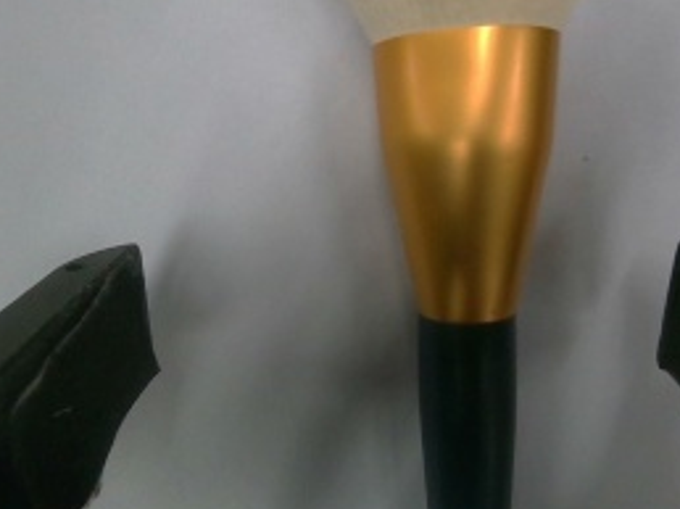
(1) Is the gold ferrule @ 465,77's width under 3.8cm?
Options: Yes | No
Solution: Yes
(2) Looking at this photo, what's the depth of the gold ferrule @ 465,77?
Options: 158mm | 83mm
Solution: 83mm
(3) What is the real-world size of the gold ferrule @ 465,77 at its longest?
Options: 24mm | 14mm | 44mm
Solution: 44mm
